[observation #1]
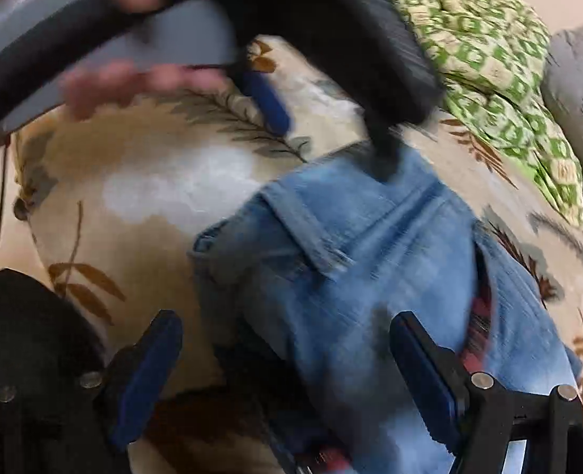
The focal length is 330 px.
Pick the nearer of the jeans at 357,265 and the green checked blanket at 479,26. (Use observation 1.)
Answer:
jeans
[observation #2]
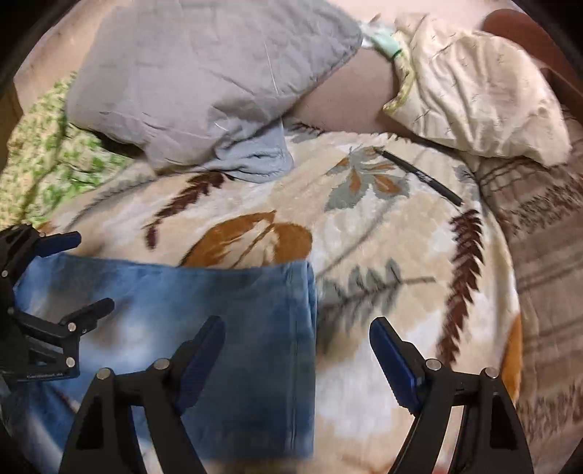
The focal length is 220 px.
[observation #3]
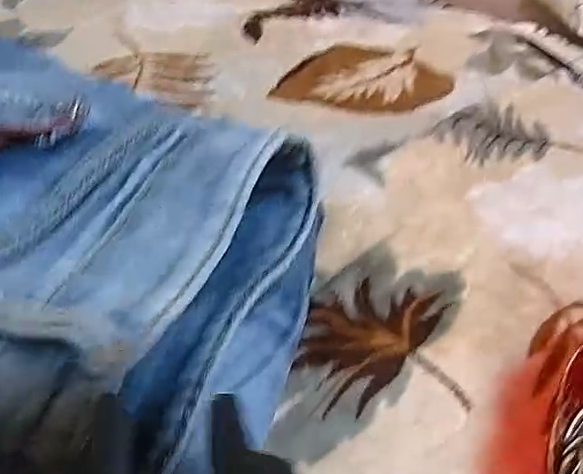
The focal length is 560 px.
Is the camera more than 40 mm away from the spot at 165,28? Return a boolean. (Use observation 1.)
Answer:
True
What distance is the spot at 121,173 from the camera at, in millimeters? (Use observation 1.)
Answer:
197
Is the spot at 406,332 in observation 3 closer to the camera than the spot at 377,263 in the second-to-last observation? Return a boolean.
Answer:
False
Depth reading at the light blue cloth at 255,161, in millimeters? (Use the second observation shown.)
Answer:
264
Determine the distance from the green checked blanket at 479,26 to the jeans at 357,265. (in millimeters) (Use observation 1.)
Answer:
505
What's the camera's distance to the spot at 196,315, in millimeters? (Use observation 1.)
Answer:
162
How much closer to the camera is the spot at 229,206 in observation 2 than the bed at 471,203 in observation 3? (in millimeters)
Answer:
123
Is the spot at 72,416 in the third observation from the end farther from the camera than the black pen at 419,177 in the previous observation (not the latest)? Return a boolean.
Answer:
False
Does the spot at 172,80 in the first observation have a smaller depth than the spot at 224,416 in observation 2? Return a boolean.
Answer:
True
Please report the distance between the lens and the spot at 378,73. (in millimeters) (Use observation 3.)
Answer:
445
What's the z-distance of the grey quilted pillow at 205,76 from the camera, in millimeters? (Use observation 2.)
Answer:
182
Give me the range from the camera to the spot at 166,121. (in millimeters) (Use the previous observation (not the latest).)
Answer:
197
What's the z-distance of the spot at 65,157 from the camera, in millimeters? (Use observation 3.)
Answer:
204
